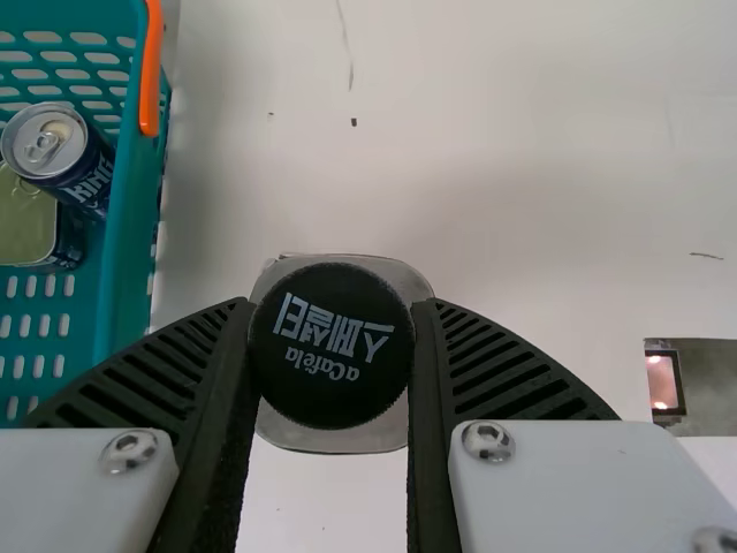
What depth would a depth sensor at the camera report for pixel (278, 40)?
(A) 332 millimetres
(B) 205 millimetres
A
Tell me if pixel (357, 110) is nearer to the camera than 400 millimetres.
(A) No
(B) Yes
B
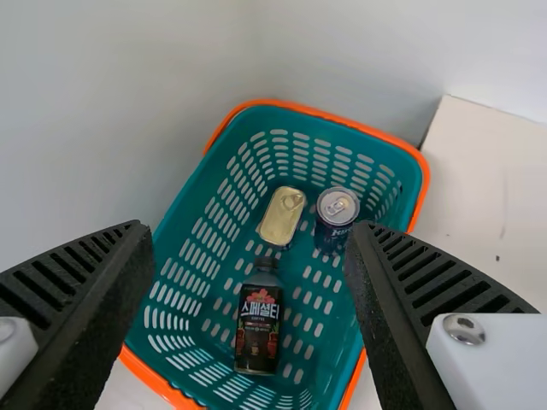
What depth would a depth sensor at the camera report for pixel (341, 356)?
(A) 998 millimetres
(B) 492 millimetres
(C) 345 millimetres
(D) 701 millimetres
C
Tell me if pixel (371, 98) is nearer to the camera than 1000 millimetres.
(A) No
(B) Yes
B
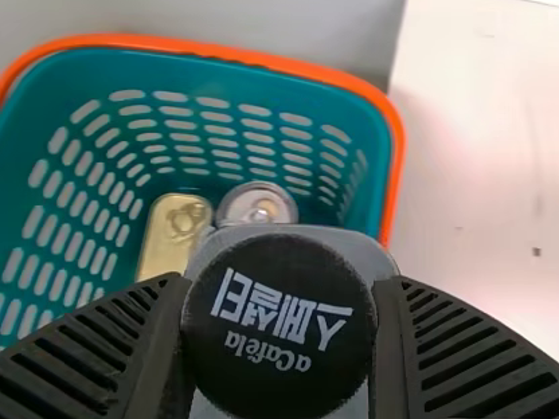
What depth would a depth sensor at the camera report for pixel (121, 384)?
(A) 60 millimetres
(B) 28 millimetres
(C) 88 millimetres
(D) 41 millimetres
C
Tell me if pixel (496, 305) is nearer to the camera than 730 millimetres.
(A) Yes
(B) No
A
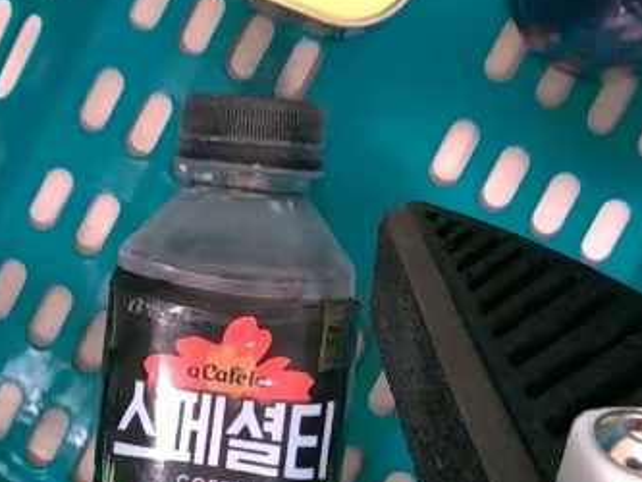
What depth would a depth sensor at the camera report for pixel (471, 425)?
(A) 82 millimetres
(B) 139 millimetres
(C) 49 millimetres
A
Tell me if pixel (80, 267) is nearer to the camera than 500 millimetres.
(A) Yes
(B) No
A
